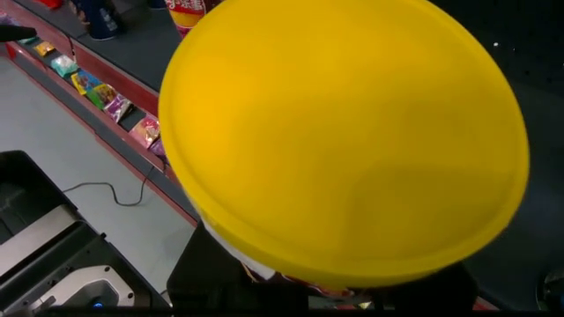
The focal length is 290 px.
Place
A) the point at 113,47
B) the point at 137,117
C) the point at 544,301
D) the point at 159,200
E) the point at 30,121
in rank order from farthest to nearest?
1. the point at 30,121
2. the point at 159,200
3. the point at 137,117
4. the point at 113,47
5. the point at 544,301

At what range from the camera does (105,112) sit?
39.20 inches

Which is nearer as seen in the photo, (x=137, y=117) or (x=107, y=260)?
(x=107, y=260)

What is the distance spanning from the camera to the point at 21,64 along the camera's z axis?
1.850m

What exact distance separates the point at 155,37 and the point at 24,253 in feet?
1.299

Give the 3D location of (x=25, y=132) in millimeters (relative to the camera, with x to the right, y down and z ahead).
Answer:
(-1408, -150, 1650)

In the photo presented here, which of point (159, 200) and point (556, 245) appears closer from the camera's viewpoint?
point (556, 245)

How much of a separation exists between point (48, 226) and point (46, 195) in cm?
6.3

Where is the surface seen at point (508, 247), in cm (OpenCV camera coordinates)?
(21.0, 8.0, 26.0)

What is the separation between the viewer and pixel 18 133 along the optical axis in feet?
5.423

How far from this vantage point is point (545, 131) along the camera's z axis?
328mm

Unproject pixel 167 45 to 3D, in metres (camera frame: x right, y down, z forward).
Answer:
(-0.187, -0.196, 0.502)

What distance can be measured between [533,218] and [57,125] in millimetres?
2036

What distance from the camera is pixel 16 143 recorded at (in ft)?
5.302

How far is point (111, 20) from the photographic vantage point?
1.693 feet

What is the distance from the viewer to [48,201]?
0.477m

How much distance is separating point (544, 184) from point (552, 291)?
10.9 cm

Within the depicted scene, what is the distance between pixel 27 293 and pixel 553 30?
0.747 metres

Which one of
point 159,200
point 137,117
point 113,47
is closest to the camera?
point 113,47

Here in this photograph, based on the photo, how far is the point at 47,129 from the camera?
164.8cm

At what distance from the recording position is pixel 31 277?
42.0 centimetres

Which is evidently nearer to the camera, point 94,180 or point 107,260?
point 107,260

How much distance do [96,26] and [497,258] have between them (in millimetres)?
656
